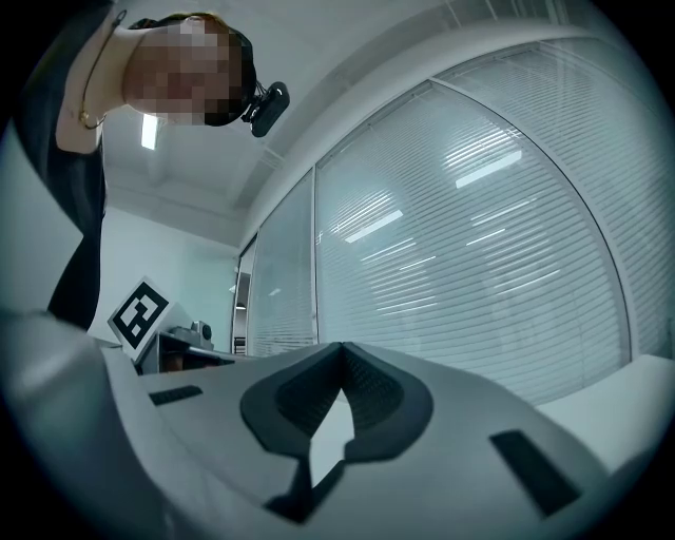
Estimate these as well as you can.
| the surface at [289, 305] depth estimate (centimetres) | 89.0 |
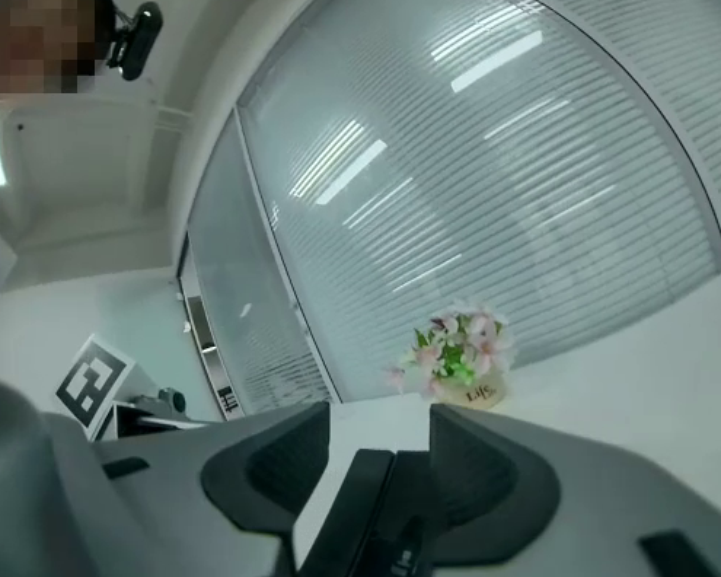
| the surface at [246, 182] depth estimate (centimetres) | 87.1 |
